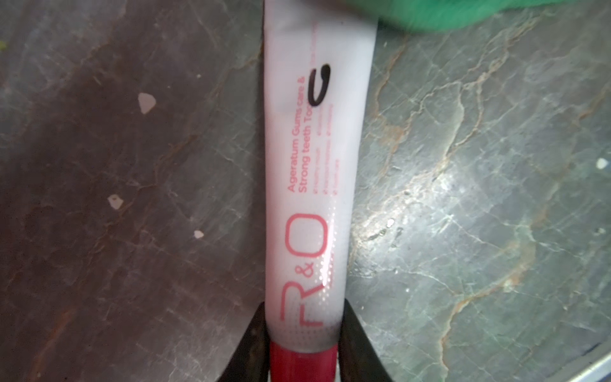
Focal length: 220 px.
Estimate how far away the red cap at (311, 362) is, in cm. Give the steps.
True size ≈ 2.4 cm
Edge pixels: (269, 361), (336, 364)
Size in pixels = sqrt((336 - 269)^2 + (364 - 361)^2) = 67 px
Depth = focal length * true size / size in pixels = 220 * 2.4 / 67 = 7.9 cm
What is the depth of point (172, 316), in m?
0.11
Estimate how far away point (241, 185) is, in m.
0.10
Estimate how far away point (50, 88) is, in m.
0.10
